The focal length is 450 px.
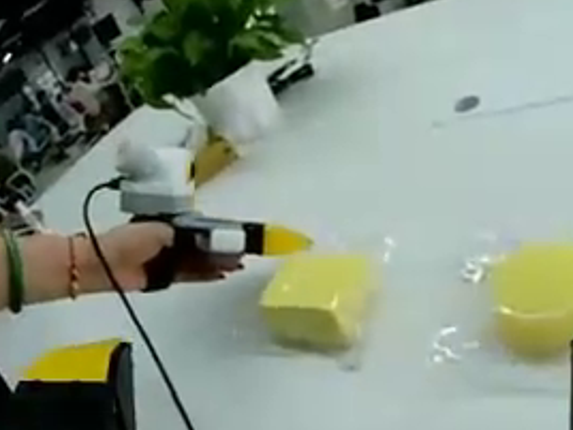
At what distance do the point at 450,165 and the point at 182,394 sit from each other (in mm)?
372

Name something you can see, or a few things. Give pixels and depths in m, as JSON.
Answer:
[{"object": "square silicone block", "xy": [319, 298], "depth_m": 0.361}, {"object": "round silicone block", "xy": [544, 292], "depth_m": 0.250}]

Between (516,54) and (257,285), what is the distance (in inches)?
19.65

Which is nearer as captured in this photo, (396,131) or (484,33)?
(396,131)

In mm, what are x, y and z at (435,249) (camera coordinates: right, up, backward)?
(132, -33, -391)

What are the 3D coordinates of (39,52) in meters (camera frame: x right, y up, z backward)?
(-3.385, 1.996, -5.110)

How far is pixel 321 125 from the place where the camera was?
2.436 feet

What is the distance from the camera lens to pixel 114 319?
59.5 cm

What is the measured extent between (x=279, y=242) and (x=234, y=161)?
1.366ft

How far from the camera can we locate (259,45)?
751 mm

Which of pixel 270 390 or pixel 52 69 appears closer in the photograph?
pixel 270 390

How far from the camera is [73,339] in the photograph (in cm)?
61.2

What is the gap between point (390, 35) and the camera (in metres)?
0.957

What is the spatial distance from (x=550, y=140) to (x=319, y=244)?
0.273 meters

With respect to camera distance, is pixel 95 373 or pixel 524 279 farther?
pixel 524 279

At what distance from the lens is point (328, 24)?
466.0 centimetres

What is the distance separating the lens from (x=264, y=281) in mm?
492

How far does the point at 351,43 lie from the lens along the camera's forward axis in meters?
1.054
